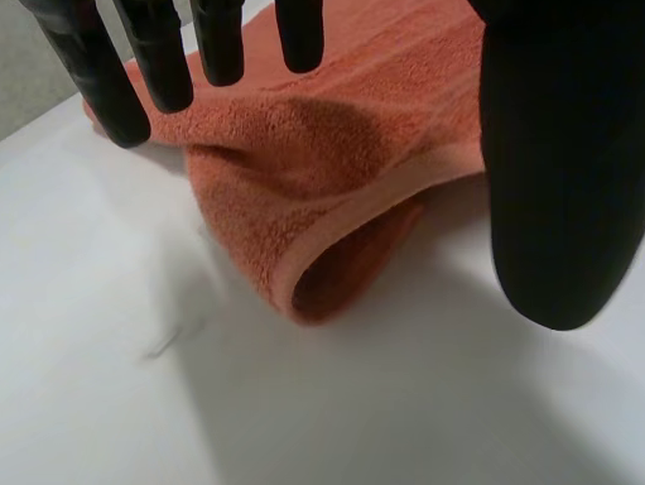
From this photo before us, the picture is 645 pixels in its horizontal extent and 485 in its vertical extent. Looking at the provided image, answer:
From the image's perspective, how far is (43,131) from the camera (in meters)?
0.557

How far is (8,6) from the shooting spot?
56.3cm

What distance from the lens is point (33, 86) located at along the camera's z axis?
1.998 ft

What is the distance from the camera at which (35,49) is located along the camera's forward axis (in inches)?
23.39
